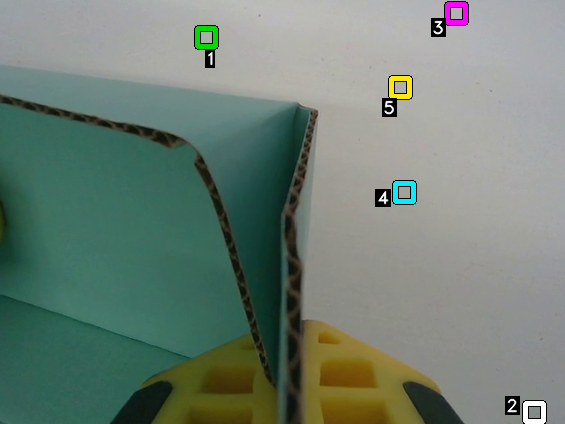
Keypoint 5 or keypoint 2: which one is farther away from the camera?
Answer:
keypoint 5
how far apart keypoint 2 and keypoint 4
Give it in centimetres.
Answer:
11.5 cm
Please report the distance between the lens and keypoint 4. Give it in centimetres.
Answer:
19.0 cm
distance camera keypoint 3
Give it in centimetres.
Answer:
23.8 cm
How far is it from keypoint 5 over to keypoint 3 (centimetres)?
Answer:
7.9 cm
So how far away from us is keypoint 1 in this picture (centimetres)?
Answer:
22.1 cm
